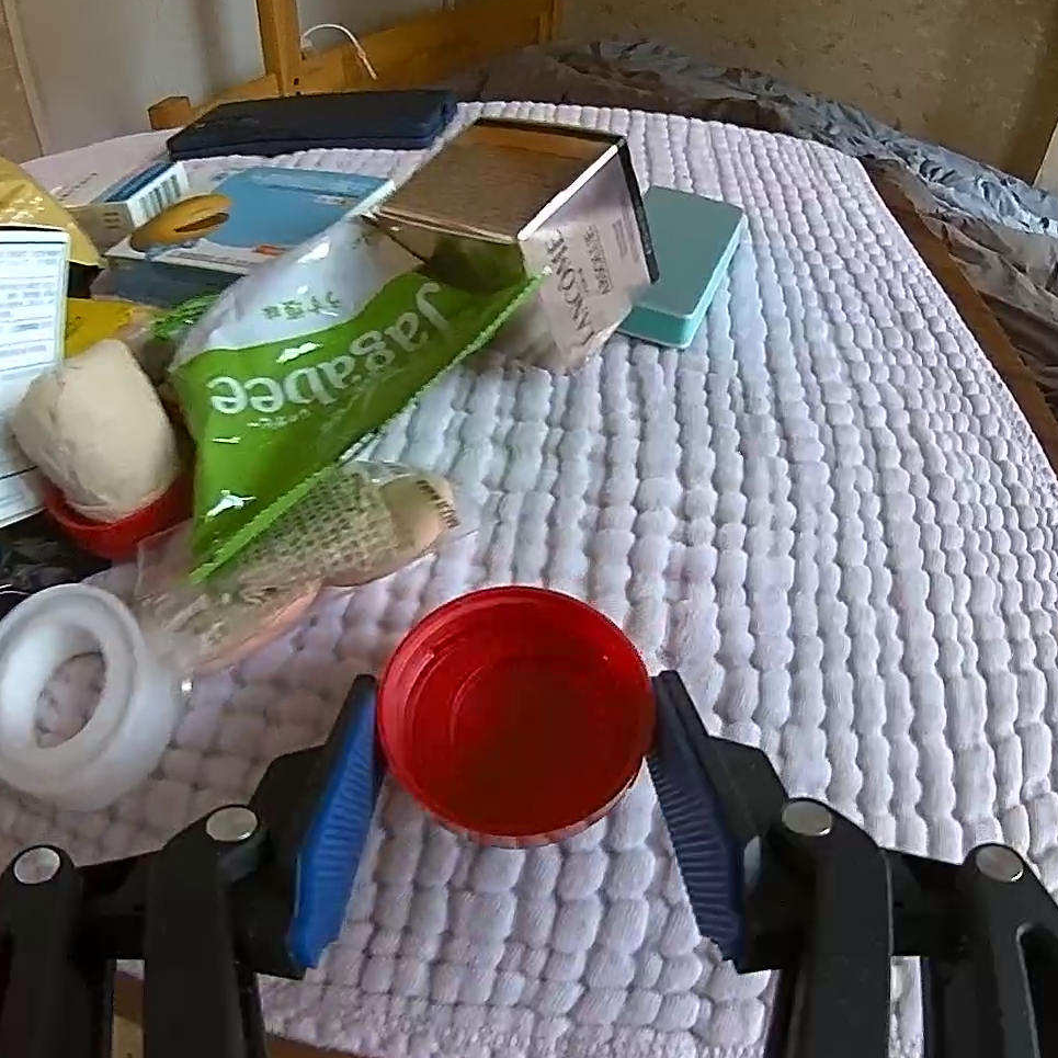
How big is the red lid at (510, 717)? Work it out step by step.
True size: about 4.5 cm
Edges: (423, 805), (608, 620)
Size in the image = sqrt((608 - 423)^2 + (805 - 620)^2) = 262 px
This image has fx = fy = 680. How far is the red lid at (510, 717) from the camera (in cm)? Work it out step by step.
Depth = focal length * true size / size in the image = 680 * 4.5 / 262 = 11.7 cm
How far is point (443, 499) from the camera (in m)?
0.140
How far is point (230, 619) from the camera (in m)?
0.125
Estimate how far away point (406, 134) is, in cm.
28.5
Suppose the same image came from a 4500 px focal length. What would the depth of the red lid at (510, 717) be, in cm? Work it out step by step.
Depth = focal length * true size / size in the image = 4500 * 4.5 / 262 = 77.3 cm
